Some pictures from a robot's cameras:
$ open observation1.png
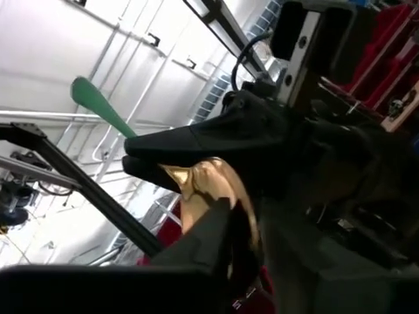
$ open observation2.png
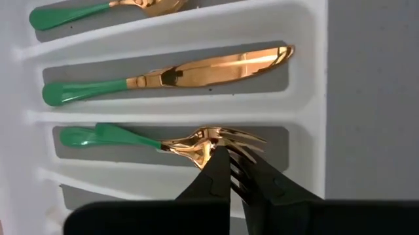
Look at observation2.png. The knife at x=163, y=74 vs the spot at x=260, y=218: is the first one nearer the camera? No.
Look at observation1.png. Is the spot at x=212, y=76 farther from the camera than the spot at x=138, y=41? Yes.
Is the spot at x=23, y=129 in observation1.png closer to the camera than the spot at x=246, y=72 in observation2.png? No.
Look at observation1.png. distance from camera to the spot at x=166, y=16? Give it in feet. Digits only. 9.7
